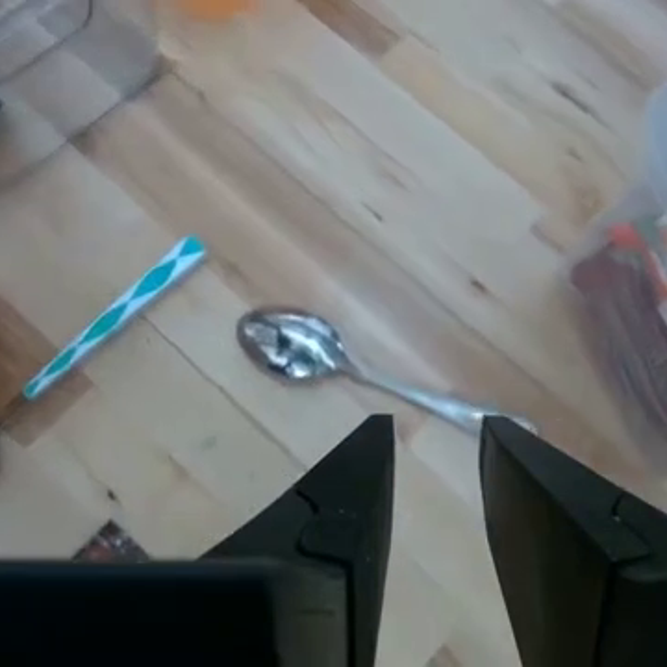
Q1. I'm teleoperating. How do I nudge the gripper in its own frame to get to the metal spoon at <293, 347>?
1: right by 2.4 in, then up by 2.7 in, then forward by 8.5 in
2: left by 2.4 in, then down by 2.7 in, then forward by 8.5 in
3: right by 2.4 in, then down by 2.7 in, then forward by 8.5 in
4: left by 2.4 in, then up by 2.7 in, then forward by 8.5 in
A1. 2

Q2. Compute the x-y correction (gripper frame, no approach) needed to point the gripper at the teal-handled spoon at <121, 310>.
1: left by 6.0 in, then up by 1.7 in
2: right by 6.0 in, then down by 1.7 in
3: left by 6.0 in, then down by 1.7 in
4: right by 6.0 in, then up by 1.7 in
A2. 3

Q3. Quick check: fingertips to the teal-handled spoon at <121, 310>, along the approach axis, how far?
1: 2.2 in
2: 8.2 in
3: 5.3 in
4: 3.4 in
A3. 2

